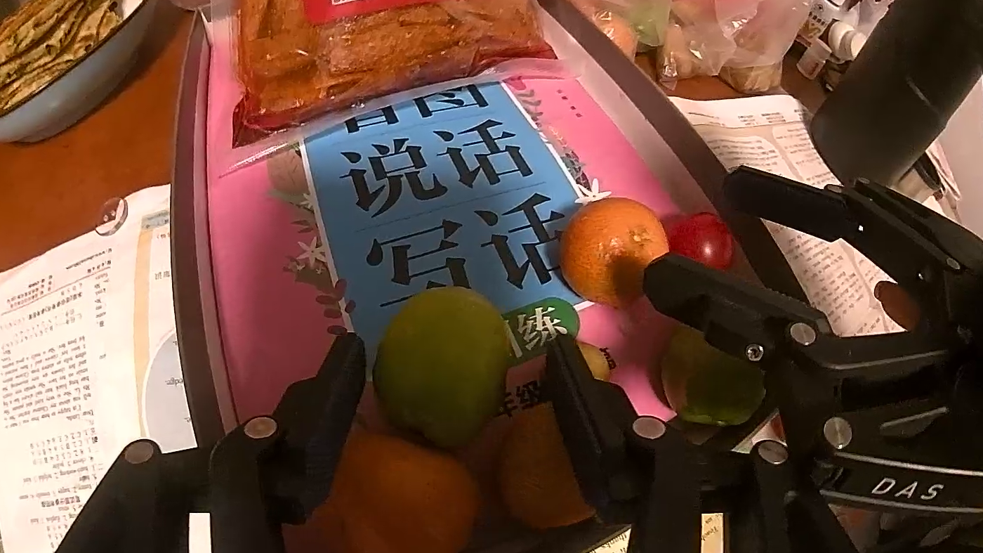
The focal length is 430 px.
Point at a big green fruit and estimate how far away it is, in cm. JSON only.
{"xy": [442, 358], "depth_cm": 10.9}
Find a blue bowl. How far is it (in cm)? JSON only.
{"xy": [111, 63], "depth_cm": 18.8}
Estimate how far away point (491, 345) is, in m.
0.12
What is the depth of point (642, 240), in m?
0.14
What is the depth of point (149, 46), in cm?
24.2
